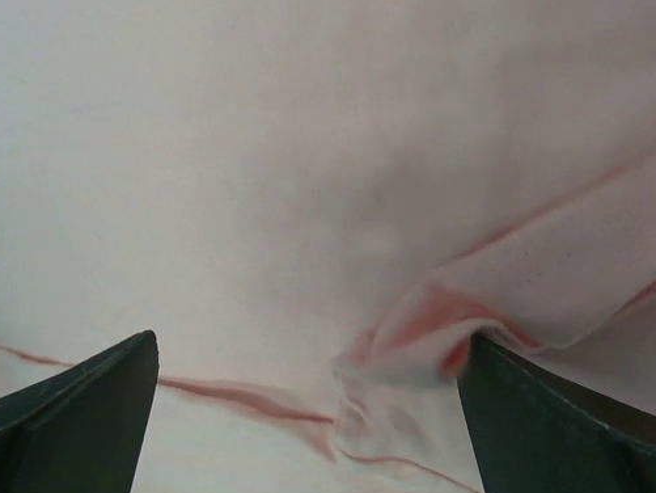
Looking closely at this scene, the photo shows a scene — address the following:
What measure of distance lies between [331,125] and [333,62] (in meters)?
0.018

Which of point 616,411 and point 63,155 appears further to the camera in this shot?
point 63,155

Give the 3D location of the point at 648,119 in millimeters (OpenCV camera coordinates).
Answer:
(73, -28, 120)

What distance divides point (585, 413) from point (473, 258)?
2.67 inches

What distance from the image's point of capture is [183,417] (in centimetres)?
25.2

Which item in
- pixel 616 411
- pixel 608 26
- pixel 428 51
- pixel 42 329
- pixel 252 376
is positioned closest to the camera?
pixel 616 411

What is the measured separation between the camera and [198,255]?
0.684 feet

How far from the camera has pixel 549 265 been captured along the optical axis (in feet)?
0.452

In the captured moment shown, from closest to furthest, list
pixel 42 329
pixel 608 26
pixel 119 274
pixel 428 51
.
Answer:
pixel 608 26 → pixel 428 51 → pixel 119 274 → pixel 42 329

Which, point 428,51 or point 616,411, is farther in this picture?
point 428,51

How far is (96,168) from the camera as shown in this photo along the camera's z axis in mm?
222

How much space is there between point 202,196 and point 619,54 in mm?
139

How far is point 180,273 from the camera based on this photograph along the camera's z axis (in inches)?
8.56

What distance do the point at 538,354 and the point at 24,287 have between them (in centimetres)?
27.7

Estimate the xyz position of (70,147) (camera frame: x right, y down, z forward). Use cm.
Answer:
(-11.4, -4.4, 22.6)

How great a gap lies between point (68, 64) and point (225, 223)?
0.094 m

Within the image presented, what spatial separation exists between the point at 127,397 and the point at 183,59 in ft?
0.383

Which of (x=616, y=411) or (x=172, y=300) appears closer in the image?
(x=616, y=411)

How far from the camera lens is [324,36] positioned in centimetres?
15.2

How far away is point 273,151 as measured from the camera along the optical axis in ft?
0.570

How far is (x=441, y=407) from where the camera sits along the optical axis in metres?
0.168

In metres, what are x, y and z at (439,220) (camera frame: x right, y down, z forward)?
(0.032, -0.007, 0.153)

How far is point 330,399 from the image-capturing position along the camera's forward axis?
198 millimetres
